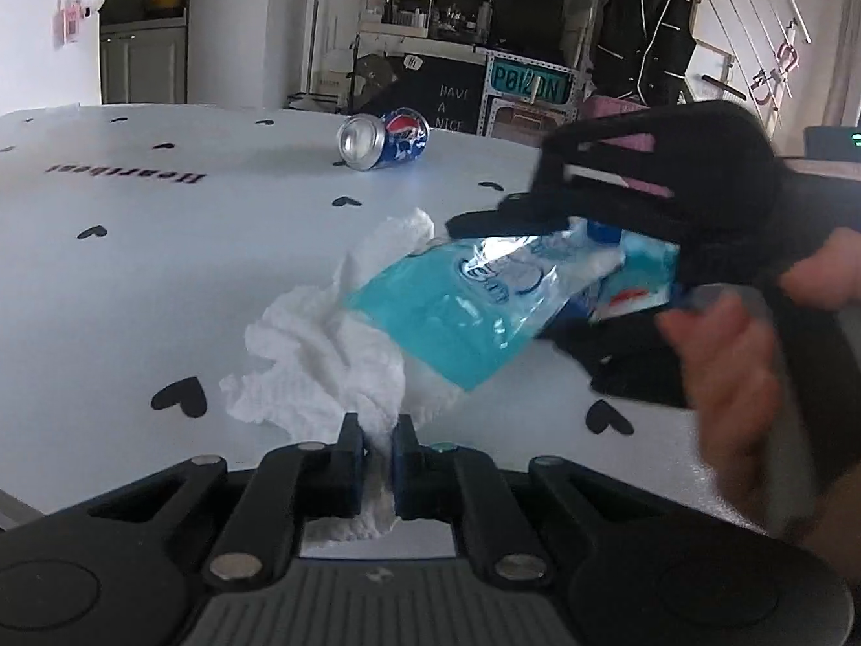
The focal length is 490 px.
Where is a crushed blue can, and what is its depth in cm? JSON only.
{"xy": [391, 140], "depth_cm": 47.6}
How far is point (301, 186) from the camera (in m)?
0.443
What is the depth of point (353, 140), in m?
0.487
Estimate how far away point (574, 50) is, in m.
1.822
